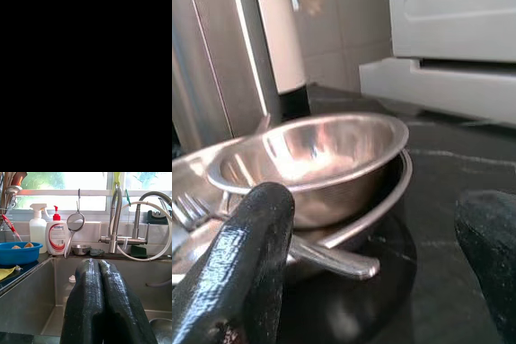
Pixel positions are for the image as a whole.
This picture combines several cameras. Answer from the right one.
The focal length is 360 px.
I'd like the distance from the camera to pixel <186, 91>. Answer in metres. 0.334
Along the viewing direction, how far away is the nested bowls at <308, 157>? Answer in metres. 0.258
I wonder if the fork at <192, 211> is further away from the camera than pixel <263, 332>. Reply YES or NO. YES
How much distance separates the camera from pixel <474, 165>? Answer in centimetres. 27.5
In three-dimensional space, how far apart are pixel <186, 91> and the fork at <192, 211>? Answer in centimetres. 14.4
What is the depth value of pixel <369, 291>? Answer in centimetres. 16.8
